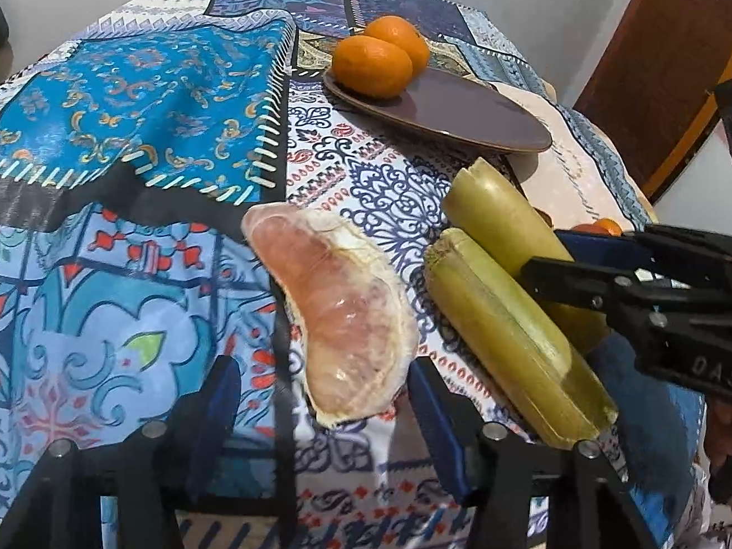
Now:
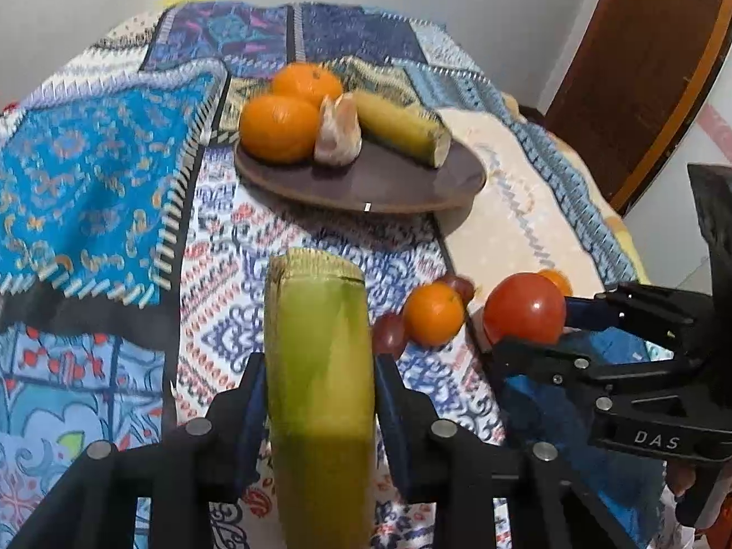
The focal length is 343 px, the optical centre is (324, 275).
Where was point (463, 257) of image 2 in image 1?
[535, 201]
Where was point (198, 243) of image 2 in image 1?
[300, 150]
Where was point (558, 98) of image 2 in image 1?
[583, 98]
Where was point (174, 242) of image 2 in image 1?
[276, 146]
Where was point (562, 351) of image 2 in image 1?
moved
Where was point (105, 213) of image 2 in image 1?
[190, 119]
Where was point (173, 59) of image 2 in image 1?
[239, 8]
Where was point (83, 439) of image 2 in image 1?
[162, 343]
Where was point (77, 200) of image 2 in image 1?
[165, 100]
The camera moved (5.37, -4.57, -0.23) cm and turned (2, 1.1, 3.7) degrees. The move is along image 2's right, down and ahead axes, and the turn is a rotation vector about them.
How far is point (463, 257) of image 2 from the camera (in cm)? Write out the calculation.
In image 1: (535, 201)
Lens distortion: too large to triangulate
Estimated depth ≈ 22.2 cm
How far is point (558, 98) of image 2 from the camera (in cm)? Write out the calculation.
In image 1: (583, 98)
Lens distortion: too large to triangulate
Estimated depth ≈ 158.1 cm
